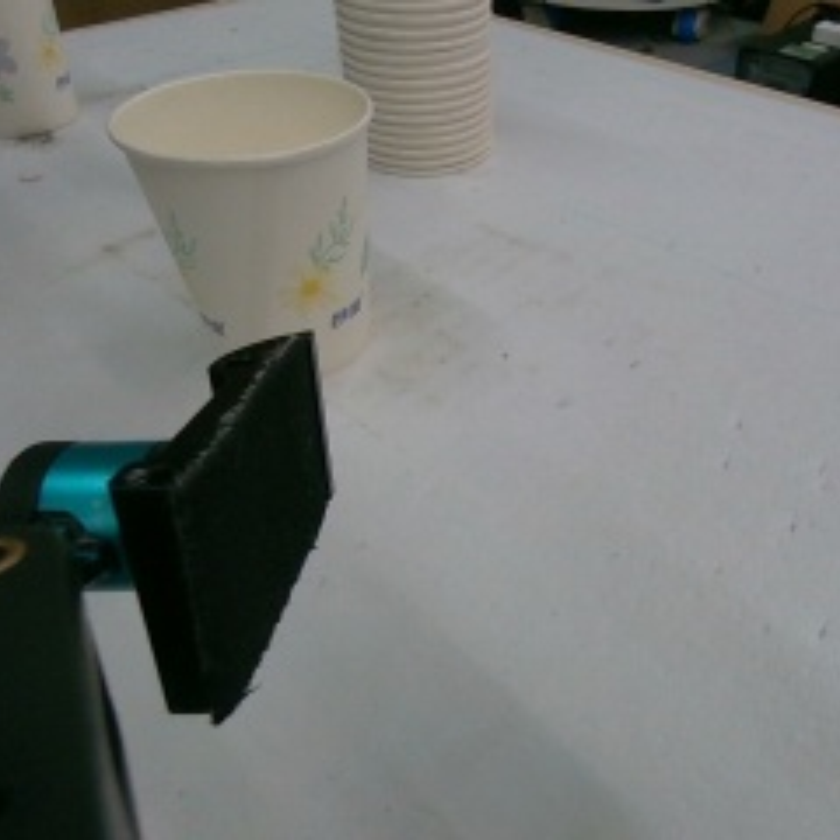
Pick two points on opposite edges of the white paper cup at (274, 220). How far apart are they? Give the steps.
Actual size ≈ 5.7 cm
Opposite edges: (159, 220), (365, 220)
Apparent size = 365 - 159 = 206 px
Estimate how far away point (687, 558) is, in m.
0.200
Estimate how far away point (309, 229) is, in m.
0.213
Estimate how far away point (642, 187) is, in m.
0.367
